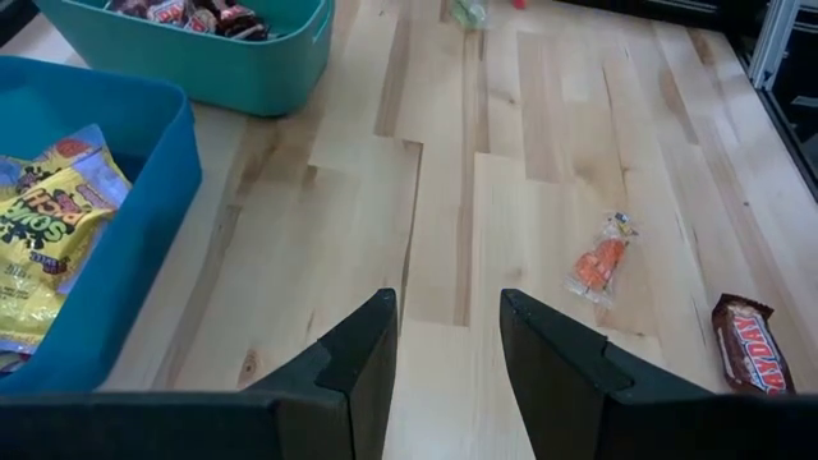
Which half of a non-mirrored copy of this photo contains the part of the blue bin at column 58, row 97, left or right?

left

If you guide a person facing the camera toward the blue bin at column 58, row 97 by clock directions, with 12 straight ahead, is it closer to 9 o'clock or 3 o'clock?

3 o'clock

